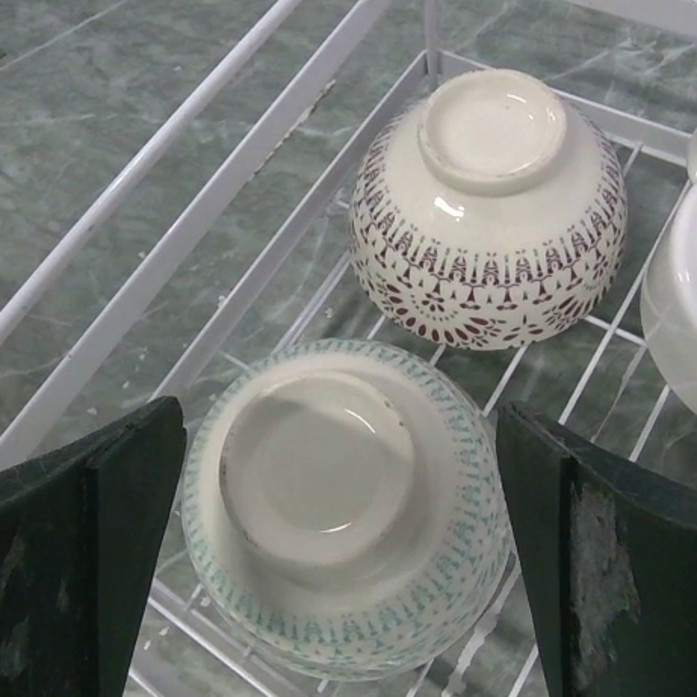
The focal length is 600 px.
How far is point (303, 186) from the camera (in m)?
0.33
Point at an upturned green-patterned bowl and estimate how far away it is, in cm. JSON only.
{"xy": [374, 617], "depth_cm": 15.6}
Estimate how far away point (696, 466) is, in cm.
24.6
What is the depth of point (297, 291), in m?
0.30
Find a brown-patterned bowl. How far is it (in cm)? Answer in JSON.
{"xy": [487, 224], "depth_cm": 19.8}
